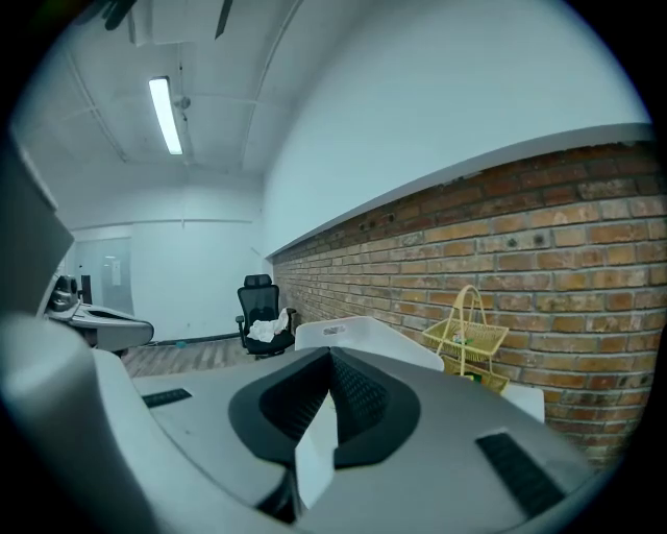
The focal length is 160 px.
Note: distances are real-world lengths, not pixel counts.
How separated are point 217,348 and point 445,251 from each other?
290.4cm

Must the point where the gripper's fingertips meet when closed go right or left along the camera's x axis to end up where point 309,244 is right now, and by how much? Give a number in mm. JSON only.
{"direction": "left", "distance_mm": 226}

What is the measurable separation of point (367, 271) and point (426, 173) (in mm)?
525

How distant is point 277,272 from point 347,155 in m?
2.10

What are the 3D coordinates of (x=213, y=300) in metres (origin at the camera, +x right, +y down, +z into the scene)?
(-2.009, 0.600, 2.180)

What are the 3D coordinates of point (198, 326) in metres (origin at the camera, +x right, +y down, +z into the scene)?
(-2.252, 1.031, 2.013)

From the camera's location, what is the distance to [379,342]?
1.476ft

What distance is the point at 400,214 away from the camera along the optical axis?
62.2 centimetres

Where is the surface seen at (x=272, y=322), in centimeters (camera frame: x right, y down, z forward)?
(-71.9, 67.0, 167.7)

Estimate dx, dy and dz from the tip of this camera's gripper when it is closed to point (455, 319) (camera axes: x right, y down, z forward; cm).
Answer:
(39.3, 12.3, 30.9)

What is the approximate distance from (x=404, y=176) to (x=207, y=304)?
3.01m

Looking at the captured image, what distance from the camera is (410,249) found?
23.54 inches

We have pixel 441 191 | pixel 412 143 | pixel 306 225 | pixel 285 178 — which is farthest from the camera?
pixel 285 178

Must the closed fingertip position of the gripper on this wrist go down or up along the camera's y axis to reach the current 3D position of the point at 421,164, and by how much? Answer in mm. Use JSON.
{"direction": "up", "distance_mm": 356}

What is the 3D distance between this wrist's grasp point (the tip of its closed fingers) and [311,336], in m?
0.41

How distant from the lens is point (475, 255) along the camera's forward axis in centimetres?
39.6

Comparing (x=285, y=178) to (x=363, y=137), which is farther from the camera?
(x=285, y=178)

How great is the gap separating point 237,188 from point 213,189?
1.433 feet

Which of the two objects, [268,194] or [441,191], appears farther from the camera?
[268,194]

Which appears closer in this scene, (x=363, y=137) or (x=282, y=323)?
(x=363, y=137)

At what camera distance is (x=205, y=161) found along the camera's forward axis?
1.95m

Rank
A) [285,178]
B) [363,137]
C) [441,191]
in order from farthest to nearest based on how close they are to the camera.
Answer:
[285,178] → [363,137] → [441,191]

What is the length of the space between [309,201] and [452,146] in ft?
2.91

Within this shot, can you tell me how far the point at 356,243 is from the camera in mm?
859

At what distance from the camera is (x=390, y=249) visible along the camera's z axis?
2.225 ft

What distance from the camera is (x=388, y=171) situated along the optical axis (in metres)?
0.50

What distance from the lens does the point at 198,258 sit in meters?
2.10
